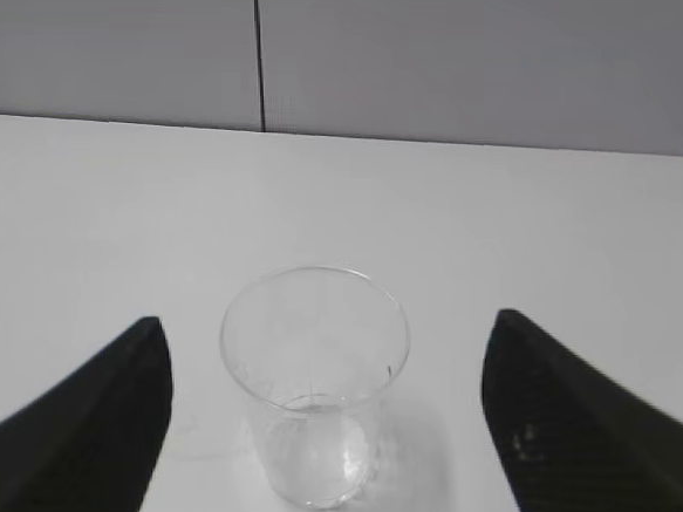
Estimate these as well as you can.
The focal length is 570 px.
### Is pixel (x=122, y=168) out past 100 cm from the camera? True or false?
false

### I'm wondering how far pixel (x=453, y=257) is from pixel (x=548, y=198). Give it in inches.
4.1 in

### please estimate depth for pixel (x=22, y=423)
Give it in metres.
0.079 m

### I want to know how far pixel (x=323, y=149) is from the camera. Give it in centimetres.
47.7 cm

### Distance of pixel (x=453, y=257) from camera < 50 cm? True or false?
true

